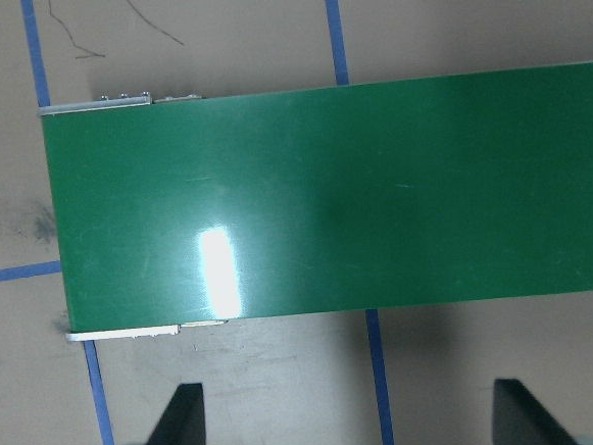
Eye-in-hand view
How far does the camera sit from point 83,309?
around 33.9 cm

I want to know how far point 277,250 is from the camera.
around 33.0 cm

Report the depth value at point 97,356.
around 41.1 cm

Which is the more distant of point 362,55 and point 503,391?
point 362,55

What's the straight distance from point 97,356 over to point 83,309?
around 9.1 cm

